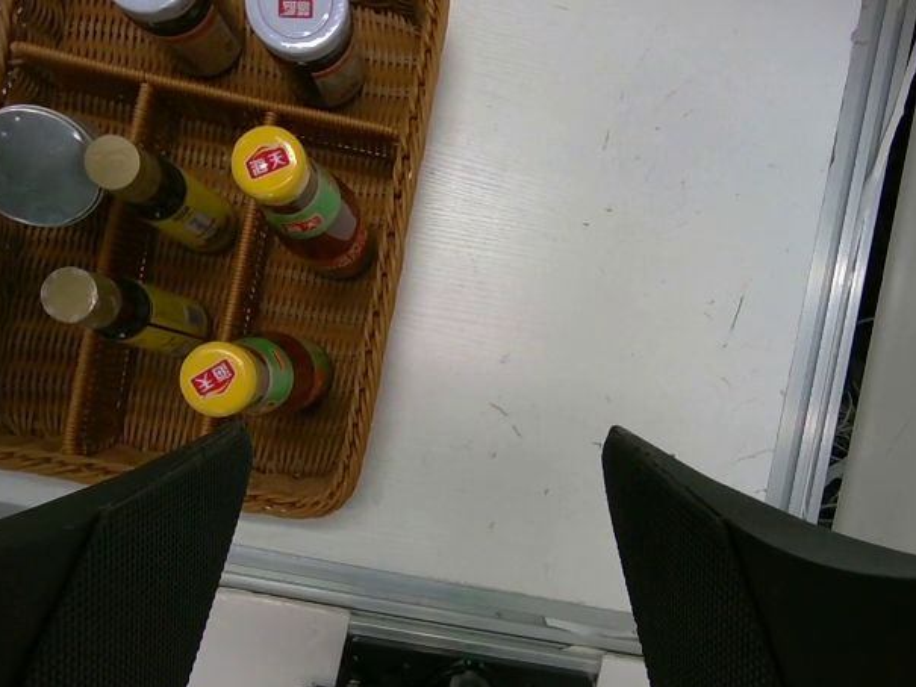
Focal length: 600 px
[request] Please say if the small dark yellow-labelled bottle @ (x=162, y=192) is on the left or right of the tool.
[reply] Left.
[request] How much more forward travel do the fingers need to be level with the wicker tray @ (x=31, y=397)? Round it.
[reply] Approximately 7 inches.
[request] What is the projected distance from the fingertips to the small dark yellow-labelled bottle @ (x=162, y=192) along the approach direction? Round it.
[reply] Approximately 8 inches.
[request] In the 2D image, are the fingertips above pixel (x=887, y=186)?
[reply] No.
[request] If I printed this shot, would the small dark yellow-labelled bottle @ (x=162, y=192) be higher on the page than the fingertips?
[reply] Yes.
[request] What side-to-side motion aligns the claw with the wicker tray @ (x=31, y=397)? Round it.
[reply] Left by 12 inches.
